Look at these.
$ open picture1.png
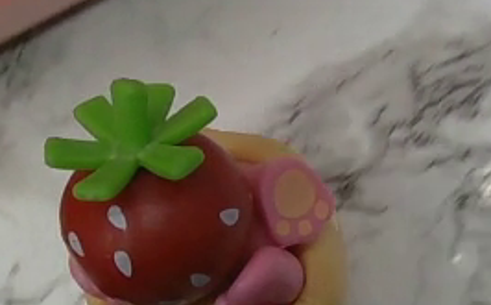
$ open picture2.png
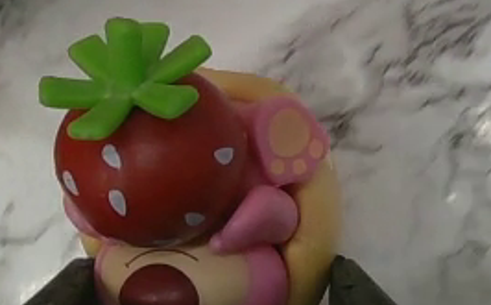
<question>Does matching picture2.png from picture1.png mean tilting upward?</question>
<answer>no</answer>
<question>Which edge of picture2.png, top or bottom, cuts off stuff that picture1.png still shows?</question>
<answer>top</answer>
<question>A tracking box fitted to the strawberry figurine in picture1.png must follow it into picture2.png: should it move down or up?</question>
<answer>up</answer>
